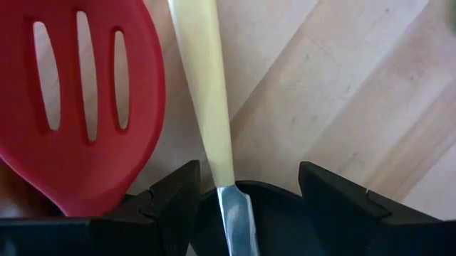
> Determine the left-right offset of the pale handle at pixel <194, 13> from the fingertips. (in centimeters) Use a full sentence.
I need to move sideways to line up with the pale handle at pixel <194, 13>, and the move is 2.4cm to the left.
> Which direction and how far sideways to align the fingertips with the red slotted spoon at pixel <83, 173> (centimeters)? Use a full sentence.
The lateral offset of the red slotted spoon at pixel <83, 173> from the gripper fingertips is 6.4cm to the left.
